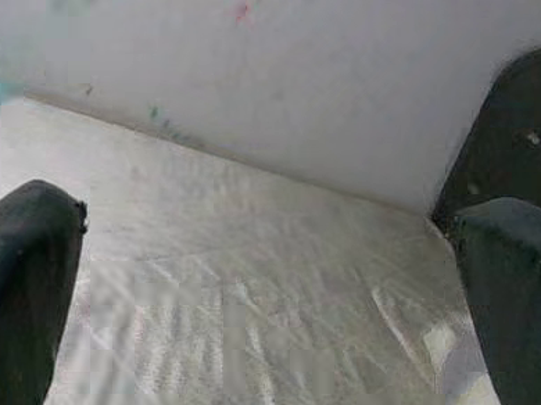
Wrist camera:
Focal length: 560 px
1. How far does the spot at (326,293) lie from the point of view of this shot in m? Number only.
1.04
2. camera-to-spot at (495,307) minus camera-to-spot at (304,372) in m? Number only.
-0.71
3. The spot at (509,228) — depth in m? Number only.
0.09
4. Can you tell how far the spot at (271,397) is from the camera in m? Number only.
0.73
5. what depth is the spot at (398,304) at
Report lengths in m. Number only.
1.10
